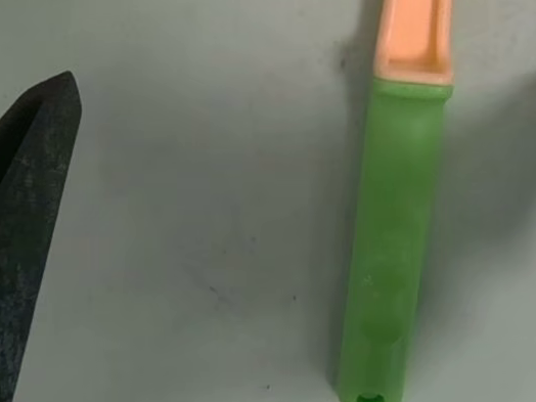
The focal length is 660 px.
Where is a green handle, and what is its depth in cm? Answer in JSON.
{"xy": [404, 110], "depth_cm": 12.2}
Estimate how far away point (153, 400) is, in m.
0.153
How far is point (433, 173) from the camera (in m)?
0.128
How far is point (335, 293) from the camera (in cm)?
14.3
